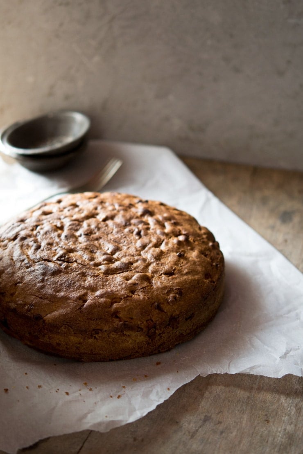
From where the picture was taken, the metal fork is about 771 millimeters away.
Of the two, the spot at [5, 73] and the spot at [274, 6], the one nearest the camera is the spot at [274, 6].
Measured from the camera, the spot at [58, 59] is 810 millimeters away.
The estimated distance from the metal fork @ [94, 180] to the spot at [204, 326] is 256 millimeters.
